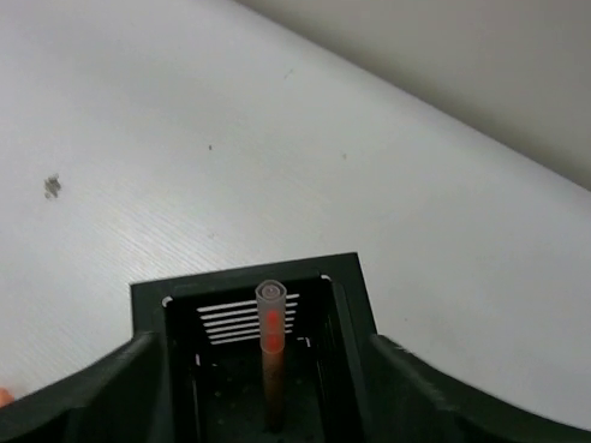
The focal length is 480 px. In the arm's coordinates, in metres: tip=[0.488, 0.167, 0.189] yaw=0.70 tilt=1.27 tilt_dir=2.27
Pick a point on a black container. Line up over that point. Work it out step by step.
Black container: at (242, 287)
Spot straight below the gripper: (260, 413)
Gap right in the image ≈ -0.008 m
Gap up in the image ≈ 0.041 m
Image right, in the arm's axes = (cos(yaw), sin(yaw)) = (cos(0.70), sin(0.70)) = (0.765, 0.644)
Image up, in the arm's axes = (-sin(yaw), cos(yaw)) = (-0.644, 0.765)
Move = gap right * image right + gap up * image up = -0.008 * (0.765, 0.644) + 0.041 * (-0.644, 0.765) = (-0.033, 0.026) m
Goal = tip + move = (0.488, 0.167) + (-0.033, 0.026) = (0.455, 0.193) m
Length of the move = sqrt((-0.033)^2 + 0.026^2) = 0.042 m
Lined up before the move (within 0.02 m)? 0.042 >= 0.02, so no
